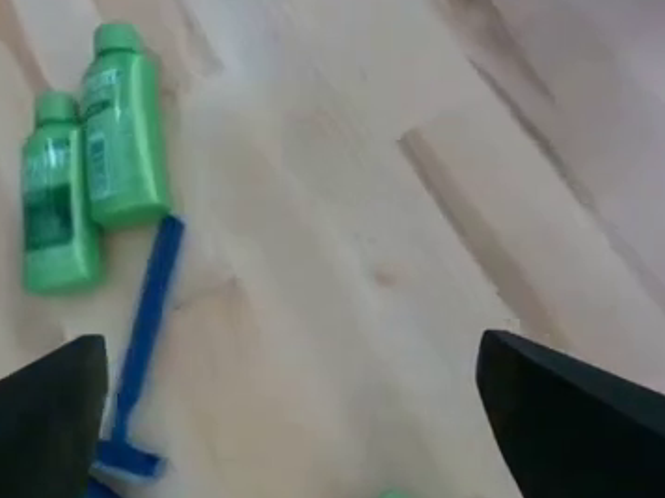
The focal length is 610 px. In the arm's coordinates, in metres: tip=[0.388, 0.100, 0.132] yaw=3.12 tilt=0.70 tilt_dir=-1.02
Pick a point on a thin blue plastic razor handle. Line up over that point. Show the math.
Thin blue plastic razor handle: pixel (162, 260)
Spot straight below the gripper: (426, 384)
Gap right in the image ≈ -0.109 m
Gap up in the image ≈ 0.055 m
Image right, in the arm's axes = (cos(yaw), sin(yaw)) = (cos(3.12), sin(3.12)) = (-1.000, 0.022)
Image up, in the arm's axes = (-sin(yaw), cos(yaw)) = (-0.022, -1.000)
Move = gap right · image right + gap up · image up = -0.109 · (-1.000, 0.022) + 0.055 · (-0.022, -1.000) = (0.108, -0.057) m
New position = tip + move = (0.388, 0.100) + (0.108, -0.057) = (0.496, 0.043) m
Distance to move = √(0.108² + (-0.057)²) = 0.122 m
Lined up before moving (within 0.02 m)? 0.122 ≥ 0.02, so no
